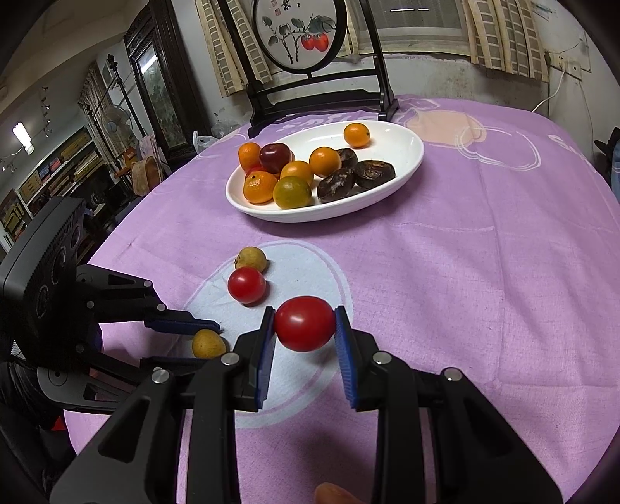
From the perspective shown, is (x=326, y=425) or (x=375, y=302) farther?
(x=375, y=302)

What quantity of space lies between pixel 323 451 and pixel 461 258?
0.17 m

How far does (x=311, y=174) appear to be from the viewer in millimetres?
258

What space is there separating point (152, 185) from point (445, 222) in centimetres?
198.9

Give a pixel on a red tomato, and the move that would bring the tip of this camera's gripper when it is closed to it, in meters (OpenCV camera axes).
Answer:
(304, 322), offset (-0.002, -0.005, -0.023)

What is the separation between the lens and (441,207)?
0.669ft

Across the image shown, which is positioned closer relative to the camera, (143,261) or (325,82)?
(143,261)

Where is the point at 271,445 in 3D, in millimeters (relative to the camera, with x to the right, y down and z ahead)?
(-21, 115, 107)

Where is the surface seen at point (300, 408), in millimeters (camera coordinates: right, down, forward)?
(-4, 94, 123)

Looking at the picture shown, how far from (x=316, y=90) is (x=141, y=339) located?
1.25 m

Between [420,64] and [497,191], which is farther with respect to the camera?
[420,64]

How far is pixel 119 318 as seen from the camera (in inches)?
5.19

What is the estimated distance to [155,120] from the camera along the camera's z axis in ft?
4.53

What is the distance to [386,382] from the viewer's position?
0.07m

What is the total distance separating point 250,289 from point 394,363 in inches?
5.01

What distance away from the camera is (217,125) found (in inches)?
56.06

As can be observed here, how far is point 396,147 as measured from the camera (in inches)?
11.08

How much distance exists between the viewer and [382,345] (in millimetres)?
136
